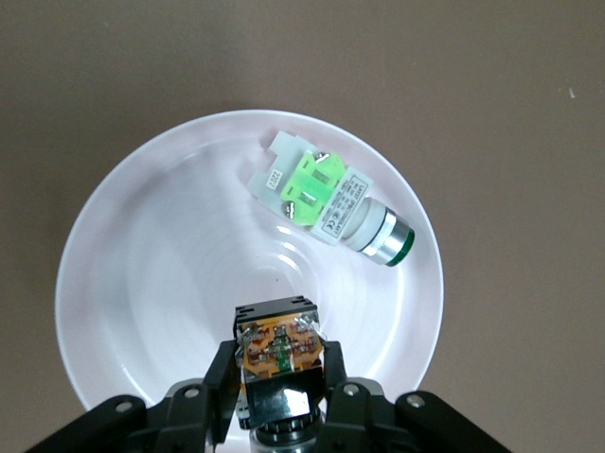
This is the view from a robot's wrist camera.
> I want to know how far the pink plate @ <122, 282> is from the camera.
17.7 cm
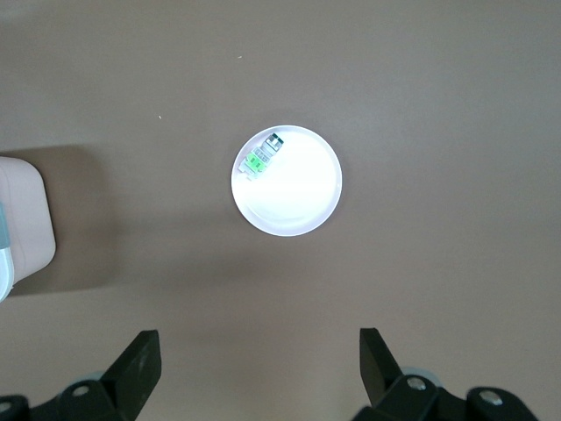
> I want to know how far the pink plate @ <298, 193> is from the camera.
58.2 cm
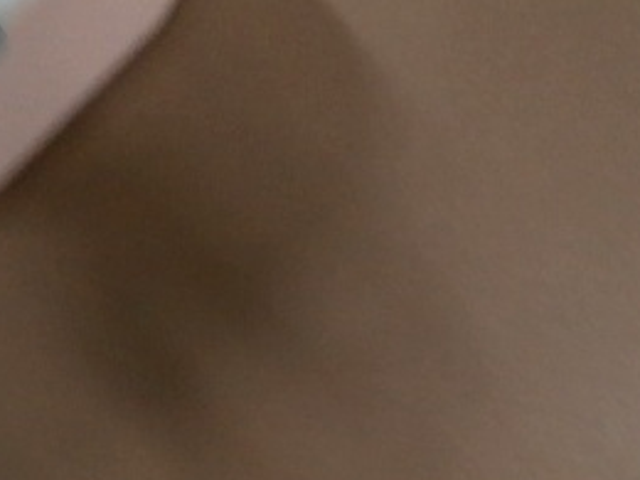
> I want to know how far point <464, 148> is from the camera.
38.3 cm
